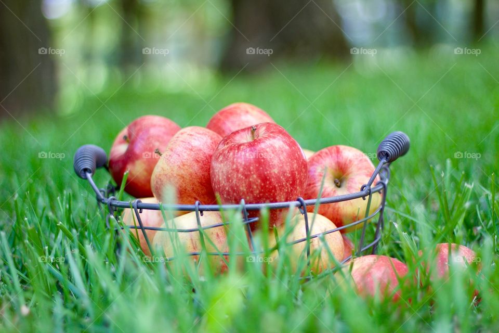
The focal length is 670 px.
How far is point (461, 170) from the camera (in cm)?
72.0
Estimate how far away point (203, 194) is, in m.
0.57
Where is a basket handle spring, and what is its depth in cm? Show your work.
Location: (88, 159)
Edges: (74, 171), (102, 149)
Apparent span = sqrt((102 - 74)**2 + (171 - 149)**2) = 36 px
Physical span ~ 3.2 cm
Distance from the camera = focal length * physical span / apparent span = 670 * 3.2 / 36 = 59.6 cm
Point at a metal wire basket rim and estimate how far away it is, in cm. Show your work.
Location: (247, 206)
Edges: (103, 202), (384, 186)
Apparent span = sqrt((384 - 103)**2 + (202 - 186)**2) = 281 px
Physical span ~ 21.2 cm
Distance from the camera = focal length * physical span / apparent span = 670 * 21.2 / 281 = 50.5 cm
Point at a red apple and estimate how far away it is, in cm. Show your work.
Location: (259, 167)
Edges: (212, 163), (305, 173)
Apparent span = sqrt((305 - 212)**2 + (173 - 163)**2) = 94 px
Physical span ~ 7.4 cm
Distance from the camera = focal length * physical span / apparent span = 670 * 7.4 / 94 = 52.7 cm
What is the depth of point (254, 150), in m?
0.53
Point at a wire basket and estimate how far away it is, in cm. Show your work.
Location: (382, 168)
Edges: (96, 199), (385, 199)
Apparent span = 385 - 96 = 289 px
Physical span ~ 23.8 cm
Distance from the camera = focal length * physical span / apparent span = 670 * 23.8 / 289 = 55.2 cm
